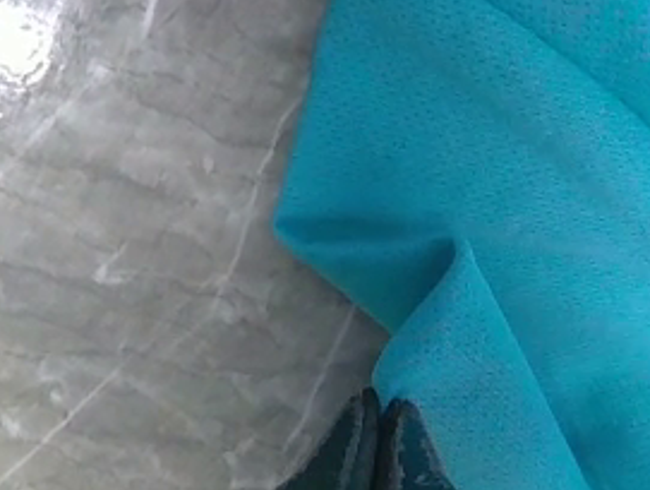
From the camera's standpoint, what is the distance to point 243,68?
148 mm

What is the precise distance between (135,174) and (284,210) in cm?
2.4

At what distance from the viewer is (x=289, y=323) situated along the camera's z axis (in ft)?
0.55

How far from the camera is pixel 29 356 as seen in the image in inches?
6.45

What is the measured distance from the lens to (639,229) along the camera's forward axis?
15.7 centimetres

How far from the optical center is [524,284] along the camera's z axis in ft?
0.53

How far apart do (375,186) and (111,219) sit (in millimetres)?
43

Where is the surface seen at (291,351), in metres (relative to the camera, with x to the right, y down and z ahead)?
(-0.006, 0.019, 0.170)

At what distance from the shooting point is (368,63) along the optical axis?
146 millimetres

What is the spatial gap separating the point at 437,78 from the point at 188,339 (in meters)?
0.06

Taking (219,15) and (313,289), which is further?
(313,289)

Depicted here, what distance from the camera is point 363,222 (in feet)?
0.52

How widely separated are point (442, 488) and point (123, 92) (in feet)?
0.26

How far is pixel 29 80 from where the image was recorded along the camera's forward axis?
145 mm

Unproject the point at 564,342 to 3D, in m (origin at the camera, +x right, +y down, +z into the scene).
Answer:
(0.044, 0.018, 0.166)

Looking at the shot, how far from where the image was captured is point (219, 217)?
0.16 m

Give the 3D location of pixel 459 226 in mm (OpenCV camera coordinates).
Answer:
(23, -3, 157)

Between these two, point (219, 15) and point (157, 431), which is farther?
point (157, 431)

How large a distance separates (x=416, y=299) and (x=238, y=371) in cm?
3.5

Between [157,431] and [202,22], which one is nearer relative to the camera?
[202,22]
